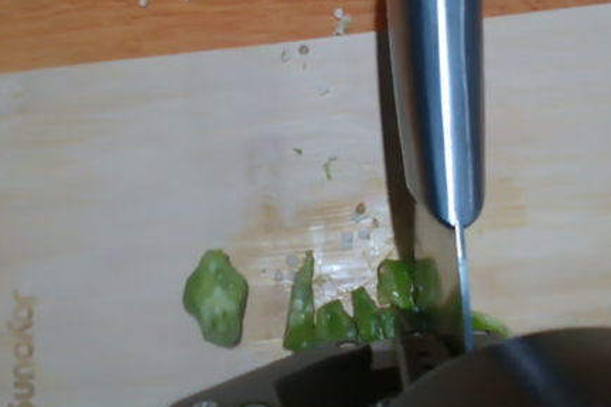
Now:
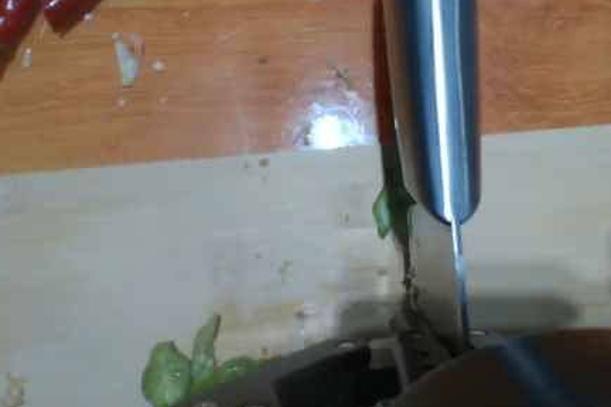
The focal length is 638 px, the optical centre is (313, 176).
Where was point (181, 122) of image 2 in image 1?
[208, 21]
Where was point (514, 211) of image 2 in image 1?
[584, 92]
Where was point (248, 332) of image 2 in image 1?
[290, 236]
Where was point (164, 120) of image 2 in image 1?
[189, 20]
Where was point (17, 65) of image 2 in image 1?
out of view
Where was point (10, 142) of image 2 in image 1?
[21, 48]
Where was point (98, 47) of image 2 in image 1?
out of view
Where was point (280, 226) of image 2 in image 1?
[323, 118]
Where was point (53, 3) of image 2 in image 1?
out of view
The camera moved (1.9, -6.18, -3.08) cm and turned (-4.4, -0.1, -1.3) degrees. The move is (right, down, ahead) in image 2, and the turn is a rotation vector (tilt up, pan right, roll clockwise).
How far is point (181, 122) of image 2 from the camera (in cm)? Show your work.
Same point in image 1: (208, 21)
Lens distortion: small
Without the rotation = (208, 21) rotated by (4.4, 0.1, 1.3) degrees = (211, -34)
Disparity in y = -34 - 122 = -156 px
Pixels from centre = -34 - 176 = -210 px
Depth = (focal length · move down - pixels from centre · move ahead) / disparity = (638 · (-6.18) - (-210) · (-3.08)) / (-156) = (-3942.84 - 646.8) / (-156) = -4589.64 / (-156) = 29.4 cm
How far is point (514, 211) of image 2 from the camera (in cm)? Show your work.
Same point in image 1: (584, 92)
Lens distortion: small
Without the rotation = (584, 92) rotated by (4.4, 0.1, 1.3) degrees = (591, 48)
Disparity in y = 48 - 211 = -163 px
Pixels from centre = 48 - 176 = -128 px
Depth = (focal length · move down - pixels from centre · move ahead) / disparity = (638 · (-6.18) - (-128) · (-3.08)) / (-163) = (-3942.84 - 394.24) / (-163) = -4337.08 / (-163) = 26.6 cm
